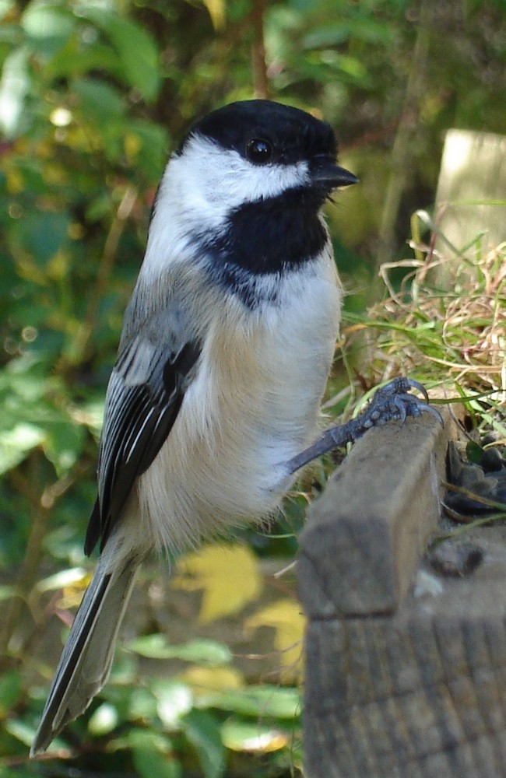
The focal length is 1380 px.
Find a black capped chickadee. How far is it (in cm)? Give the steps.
Pixel: (213, 362)
Edges: (40, 749), (297, 110)
Size in the image = √((297 − 40)² + (749 − 110)²) = 689 px
True size ≈ 12.4 cm
Distance from the camera = focal length × true size / size in the image = 1380 × 12.4 / 689 = 24.8 cm
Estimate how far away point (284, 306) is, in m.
0.240
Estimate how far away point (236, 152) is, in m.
0.248
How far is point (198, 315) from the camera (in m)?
0.241
